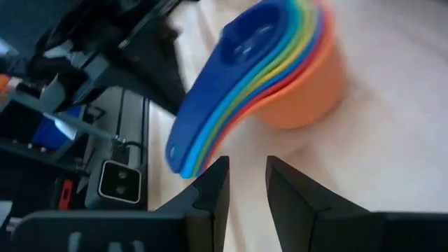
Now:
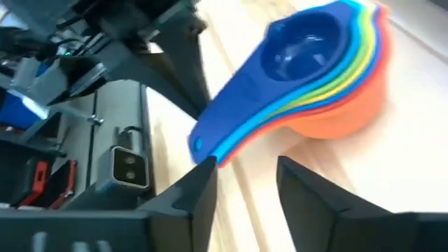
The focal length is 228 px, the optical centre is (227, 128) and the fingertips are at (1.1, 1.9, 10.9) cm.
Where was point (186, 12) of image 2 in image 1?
[155, 22]
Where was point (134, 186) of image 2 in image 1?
[122, 201]
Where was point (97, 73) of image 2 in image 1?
[90, 84]
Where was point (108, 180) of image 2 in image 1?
[95, 194]
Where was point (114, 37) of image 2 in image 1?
[91, 49]
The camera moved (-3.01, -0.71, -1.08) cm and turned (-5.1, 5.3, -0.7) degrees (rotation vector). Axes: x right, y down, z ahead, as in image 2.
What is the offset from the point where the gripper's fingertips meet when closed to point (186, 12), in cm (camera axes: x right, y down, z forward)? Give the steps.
Match in image 1: (155, 22)
Lens distortion: small
With the camera's turn undone = (155, 22) rotated by (5.1, -5.3, 0.7) degrees = (128, -9)
Parallax in x = 128 - 186 = -58 px
Pixels from centre = 128 - 227 = -99 px
Depth = (focal length * move right - pixels from centre * move ahead) / parallax = (228 * (-3.01) - (-99) * (-1.08)) / (-58) = (-686.28 - 106.92) / (-58) = -793.2 / (-58) = 13.7 cm
Right of the camera = (x - centre x) * depth / focal length = (186 - 227) * 13.7 / 228 = -2.5 cm
Down from the camera = (y - centre y) * depth / focal length = (12 - 128) * 13.7 / 228 = -7.0 cm
Offset = (right, down, depth) - fingertips = (-2.5, -7.0, 13.7) - (1.1, 1.9, 10.9) = (-3.6, -8.9, 2.8) cm
Between the fingers? no
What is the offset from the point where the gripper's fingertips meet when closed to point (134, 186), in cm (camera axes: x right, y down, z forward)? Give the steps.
Match in image 1: (122, 201)
Lens distortion: small
With the camera's turn undone = (122, 201) rotated by (5.1, -5.3, 0.7) degrees = (97, 181)
Parallax in x = 97 - 134 = -37 px
Pixels from centre = 97 - 227 = -130 px
Depth = (focal length * move right - pixels from centre * move ahead) / parallax = (228 * (-3.01) - (-130) * (-1.08)) / (-37) = (-686.28 - 140.4) / (-37) = -826.68 / (-37) = 22.3 cm
Right of the camera: about -9.2 cm
Down from the camera: about 5.8 cm
Offset = (right, down, depth) - fingertips = (-9.2, 5.8, 22.3) - (1.1, 1.9, 10.9) = (-10.3, 3.9, 11.4) cm
Between the fingers? no
